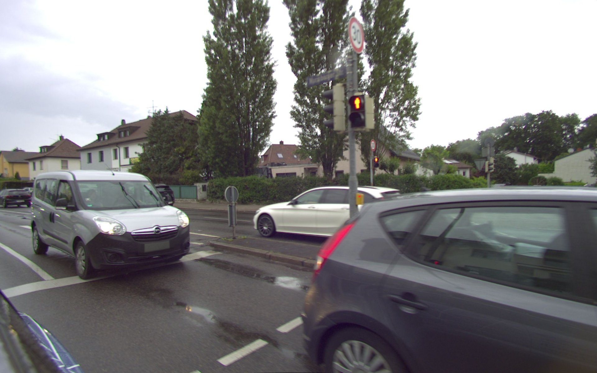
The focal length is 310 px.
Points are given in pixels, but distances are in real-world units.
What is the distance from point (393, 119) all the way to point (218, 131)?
10.8 metres

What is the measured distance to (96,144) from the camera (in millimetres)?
46538

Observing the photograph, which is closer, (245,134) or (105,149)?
(245,134)

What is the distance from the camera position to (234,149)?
21.3 meters

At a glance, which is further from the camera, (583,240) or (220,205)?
(220,205)

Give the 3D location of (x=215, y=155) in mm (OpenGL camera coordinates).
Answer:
(-5367, 1974, -21247)

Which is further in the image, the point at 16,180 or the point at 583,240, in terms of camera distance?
the point at 16,180

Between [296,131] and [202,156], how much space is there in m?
6.91

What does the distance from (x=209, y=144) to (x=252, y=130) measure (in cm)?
369

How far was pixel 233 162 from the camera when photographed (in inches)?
842

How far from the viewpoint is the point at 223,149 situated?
21.3 m

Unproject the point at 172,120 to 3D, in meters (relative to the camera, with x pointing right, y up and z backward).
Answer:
(-10.55, 5.51, -26.97)

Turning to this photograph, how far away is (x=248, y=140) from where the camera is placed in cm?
2252

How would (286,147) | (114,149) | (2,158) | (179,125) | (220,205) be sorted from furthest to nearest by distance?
(2,158) → (286,147) → (114,149) → (179,125) → (220,205)

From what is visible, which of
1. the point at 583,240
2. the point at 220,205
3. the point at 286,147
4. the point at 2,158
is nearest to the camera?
the point at 583,240

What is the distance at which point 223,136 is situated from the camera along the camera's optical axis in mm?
22101

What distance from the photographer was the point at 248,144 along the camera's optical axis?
20.8 m

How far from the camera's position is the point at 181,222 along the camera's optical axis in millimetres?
5779

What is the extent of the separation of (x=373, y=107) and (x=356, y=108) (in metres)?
0.41

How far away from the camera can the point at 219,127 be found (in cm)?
1972

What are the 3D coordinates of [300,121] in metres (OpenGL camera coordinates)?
(0.41, 3.91, -19.44)

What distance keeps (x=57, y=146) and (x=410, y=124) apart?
217 feet

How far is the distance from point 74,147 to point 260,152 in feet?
179
